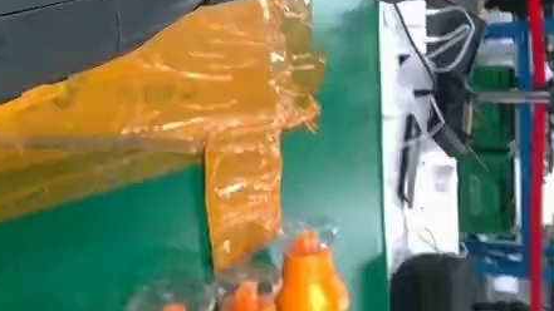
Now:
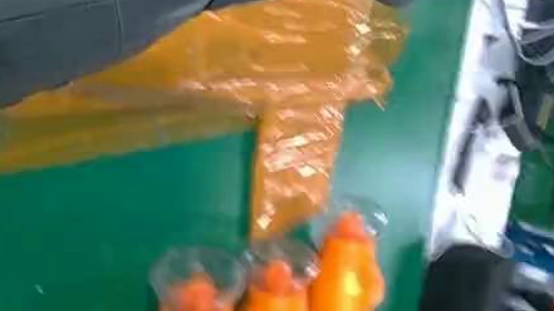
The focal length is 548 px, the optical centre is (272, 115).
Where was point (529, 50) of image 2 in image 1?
[438, 62]
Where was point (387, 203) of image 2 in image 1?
[339, 223]
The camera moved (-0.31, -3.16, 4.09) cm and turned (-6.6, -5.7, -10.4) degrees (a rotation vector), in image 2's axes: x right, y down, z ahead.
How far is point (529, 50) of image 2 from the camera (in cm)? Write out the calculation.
Match in image 1: (438, 62)
Lens distortion: small
With the camera's turn undone = (438, 62) rotated by (6.6, 5.7, 10.4) degrees = (516, 32)
Shift in y = 32 - 50 = -18 px
Pixels from centre = 32 - 115 = -83 px
Depth = (focal length × move down - pixels from centre × move ahead) / shift = (548 × (-3.16) - (-83) × 4.09) / (-18) = (-1731.68 - (-339.47)) / (-18) = -1392.21 / (-18) = 77.3 cm
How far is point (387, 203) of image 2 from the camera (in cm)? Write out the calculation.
Match in image 1: (339, 223)
Lens distortion: small
With the camera's turn undone = (339, 223) rotated by (6.6, 5.7, 10.4) degrees = (378, 175)
Shift in y = 175 - 203 = -28 px
Pixels from centre = 175 - 115 = 60 px
Depth = (focal length × move down - pixels from centre × move ahead) / shift = (548 × (-3.16) - 60 × 4.09) / (-28) = (-1731.68 - 245.4) / (-28) = -1977.08 / (-28) = 70.6 cm
